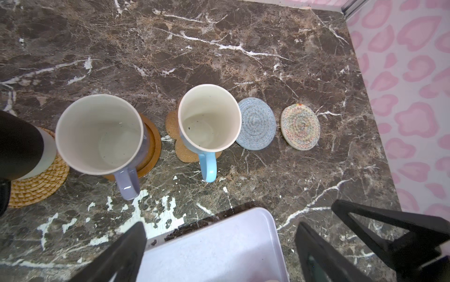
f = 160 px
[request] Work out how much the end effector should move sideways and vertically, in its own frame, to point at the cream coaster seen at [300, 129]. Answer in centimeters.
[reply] Move 19.0 centimeters right and 5.3 centimeters down.
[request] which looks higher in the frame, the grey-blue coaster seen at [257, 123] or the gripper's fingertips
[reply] The grey-blue coaster seen at [257, 123] is higher in the frame.
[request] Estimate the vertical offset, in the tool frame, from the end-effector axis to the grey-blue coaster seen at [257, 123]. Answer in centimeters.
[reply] You'd move 3.2 centimeters down.
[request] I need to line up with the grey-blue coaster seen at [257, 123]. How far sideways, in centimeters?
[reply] Just about 8.5 centimeters right.
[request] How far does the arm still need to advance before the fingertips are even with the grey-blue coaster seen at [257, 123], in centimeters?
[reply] Roughly 25.3 centimeters.
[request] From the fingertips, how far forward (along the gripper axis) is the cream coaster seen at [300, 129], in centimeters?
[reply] Around 27.1 centimeters to go.
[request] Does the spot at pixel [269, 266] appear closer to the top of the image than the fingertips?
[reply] No.
